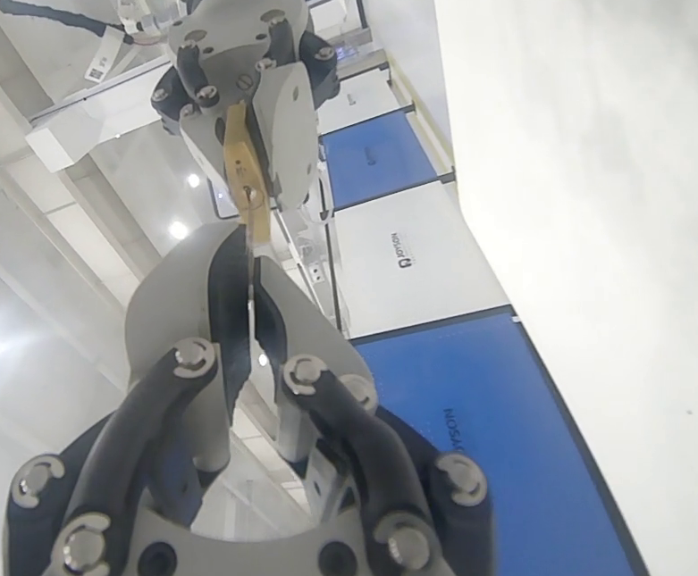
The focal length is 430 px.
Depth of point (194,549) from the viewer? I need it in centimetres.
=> Around 6.2cm.
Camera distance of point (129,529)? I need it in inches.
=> 2.5in from the camera.
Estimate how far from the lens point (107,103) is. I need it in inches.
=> Its depth is about 128.6in.
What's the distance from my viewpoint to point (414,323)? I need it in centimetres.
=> 279.7cm.
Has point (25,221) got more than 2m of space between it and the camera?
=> yes
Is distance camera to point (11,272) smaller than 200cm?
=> no
